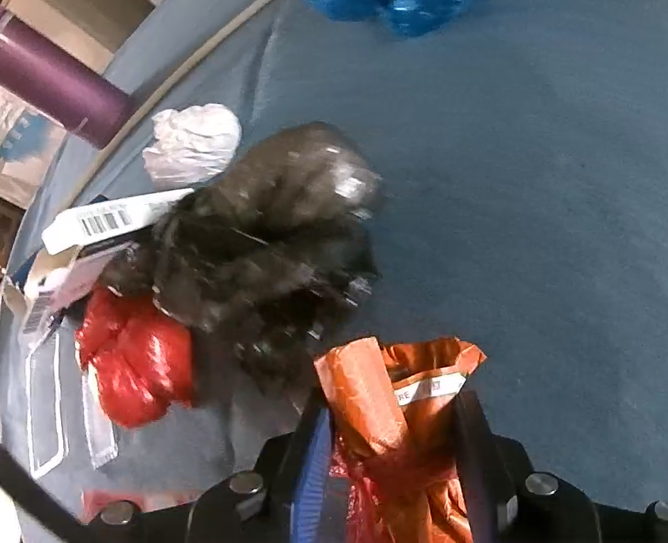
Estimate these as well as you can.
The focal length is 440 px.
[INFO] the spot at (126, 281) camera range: 175 mm
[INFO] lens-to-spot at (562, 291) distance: 134 mm
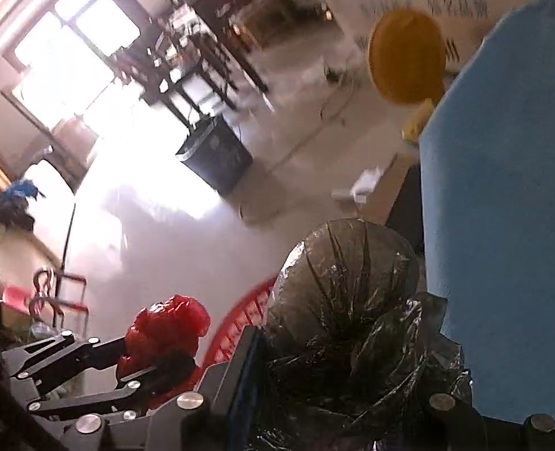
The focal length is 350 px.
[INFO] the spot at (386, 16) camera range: 902 mm
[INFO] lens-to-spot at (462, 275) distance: 202 mm
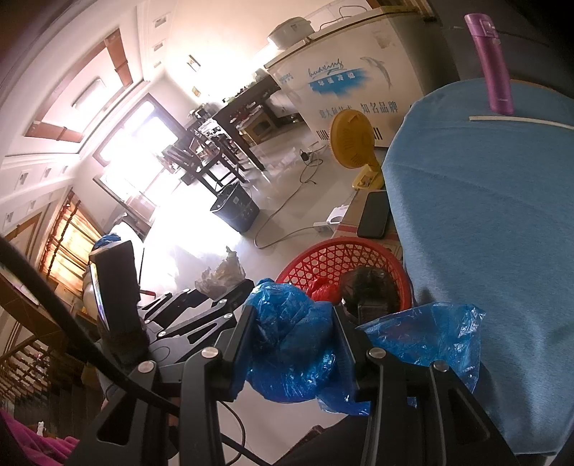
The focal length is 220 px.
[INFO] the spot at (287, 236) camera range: 1350 mm
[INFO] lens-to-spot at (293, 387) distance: 89 mm
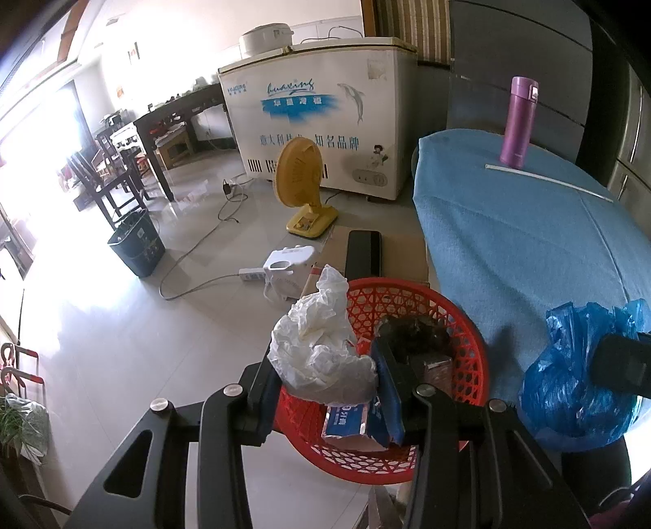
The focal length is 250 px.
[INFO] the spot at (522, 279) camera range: 221 mm
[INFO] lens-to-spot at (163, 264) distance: 1243 mm
